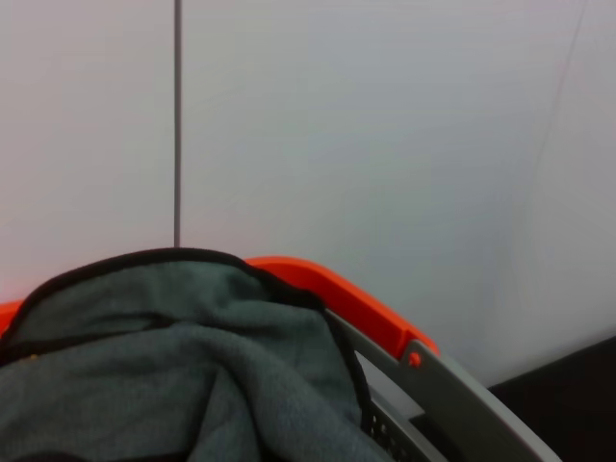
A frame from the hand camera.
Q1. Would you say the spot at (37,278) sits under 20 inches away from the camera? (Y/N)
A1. Y

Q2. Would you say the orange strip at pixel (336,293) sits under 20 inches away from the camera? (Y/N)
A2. Y

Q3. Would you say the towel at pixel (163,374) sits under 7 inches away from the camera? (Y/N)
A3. N

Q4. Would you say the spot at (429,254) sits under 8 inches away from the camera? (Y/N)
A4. N

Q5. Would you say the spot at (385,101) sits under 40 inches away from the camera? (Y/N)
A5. Y

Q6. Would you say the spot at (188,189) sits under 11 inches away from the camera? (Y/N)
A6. N

